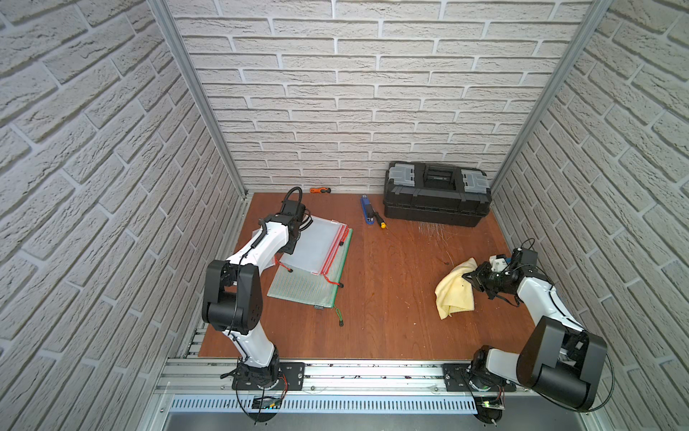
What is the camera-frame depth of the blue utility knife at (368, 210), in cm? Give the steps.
Edge pixels: (364, 194), (372, 225)
True size ≈ 14.4 cm
Size in the image = √((372 − 364)² + (225 − 194)²) = 32 px
Focal length ≈ 260 px
Depth = focal length × true size ÷ size in the image = 260 × 14.4 ÷ 32 = 117.0 cm
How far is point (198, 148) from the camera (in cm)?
91.5
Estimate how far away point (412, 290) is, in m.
0.929
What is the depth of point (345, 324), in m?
0.851
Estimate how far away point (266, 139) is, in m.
1.056
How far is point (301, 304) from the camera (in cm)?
89.0
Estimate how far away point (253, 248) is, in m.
0.541
